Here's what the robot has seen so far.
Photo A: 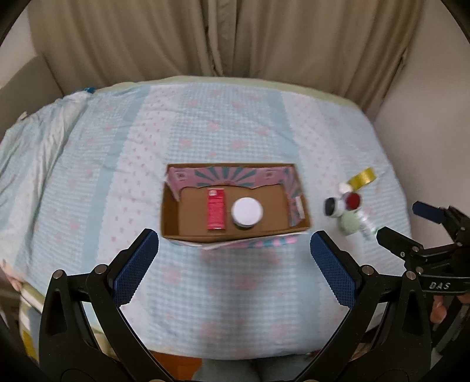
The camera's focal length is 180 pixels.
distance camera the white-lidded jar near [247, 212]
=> 0.413m.
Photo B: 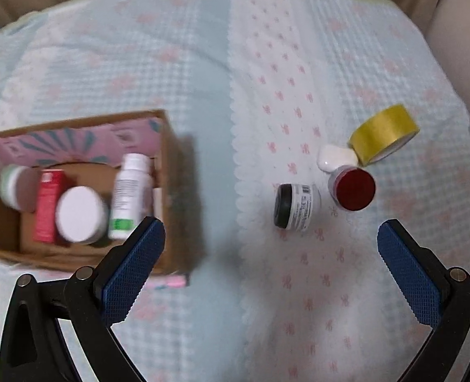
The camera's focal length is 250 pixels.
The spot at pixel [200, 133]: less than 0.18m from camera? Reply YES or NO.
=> NO.
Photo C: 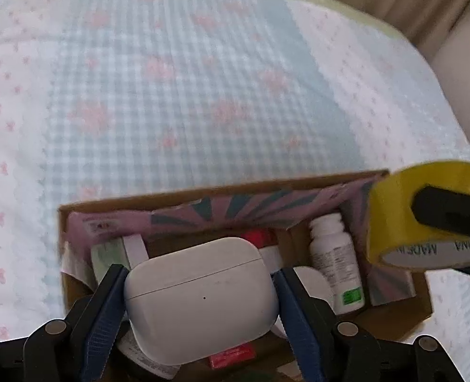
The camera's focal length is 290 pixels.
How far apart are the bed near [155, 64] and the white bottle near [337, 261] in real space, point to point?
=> 0.331m.
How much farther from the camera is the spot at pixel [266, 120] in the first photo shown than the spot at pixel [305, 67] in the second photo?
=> 0.256m.
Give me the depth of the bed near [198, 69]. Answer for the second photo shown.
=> 0.386m.
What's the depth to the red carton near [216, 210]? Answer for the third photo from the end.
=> 0.421m.
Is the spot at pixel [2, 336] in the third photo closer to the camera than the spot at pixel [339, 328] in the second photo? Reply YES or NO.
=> YES.
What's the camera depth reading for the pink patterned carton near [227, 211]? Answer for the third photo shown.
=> 0.231m.
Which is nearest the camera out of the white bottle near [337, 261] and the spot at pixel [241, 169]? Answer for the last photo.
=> The white bottle near [337, 261].
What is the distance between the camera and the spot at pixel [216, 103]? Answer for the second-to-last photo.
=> 0.362m.
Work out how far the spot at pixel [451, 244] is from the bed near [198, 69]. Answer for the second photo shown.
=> 0.501m.
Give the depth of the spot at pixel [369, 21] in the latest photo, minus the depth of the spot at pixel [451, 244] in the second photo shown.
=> 0.375m.
